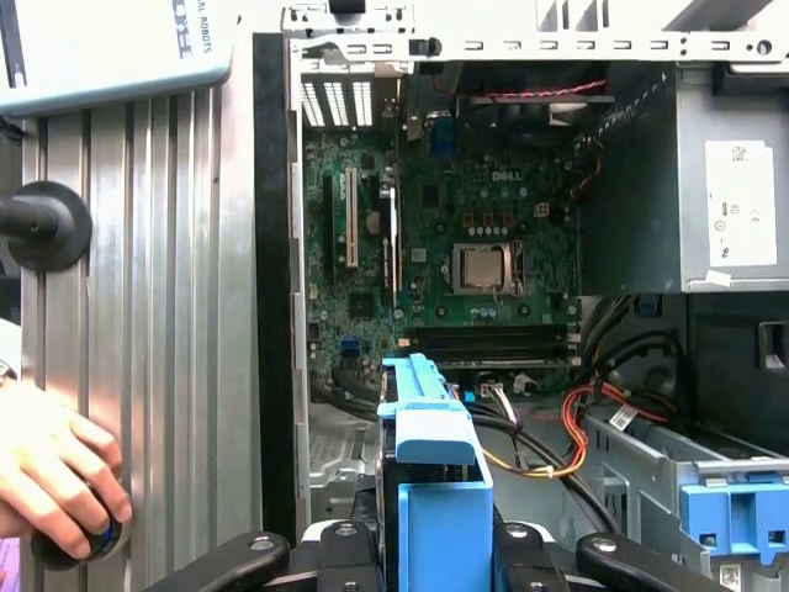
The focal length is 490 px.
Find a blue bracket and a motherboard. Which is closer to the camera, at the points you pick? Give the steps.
Blue bracket: pixel (741, 518), depth ~ 29.3 cm
Motherboard: pixel (441, 246), depth ~ 43.5 cm
Comparison: 29.3 < 43.5
Answer: blue bracket
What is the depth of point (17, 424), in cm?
40.8
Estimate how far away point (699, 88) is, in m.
0.300
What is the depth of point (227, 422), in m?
0.447
